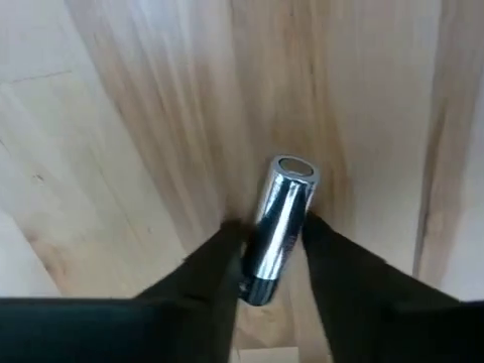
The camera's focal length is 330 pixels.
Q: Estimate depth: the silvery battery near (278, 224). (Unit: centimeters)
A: 8.1 centimeters.
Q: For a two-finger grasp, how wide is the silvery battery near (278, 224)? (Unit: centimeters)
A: 1.1 centimeters.
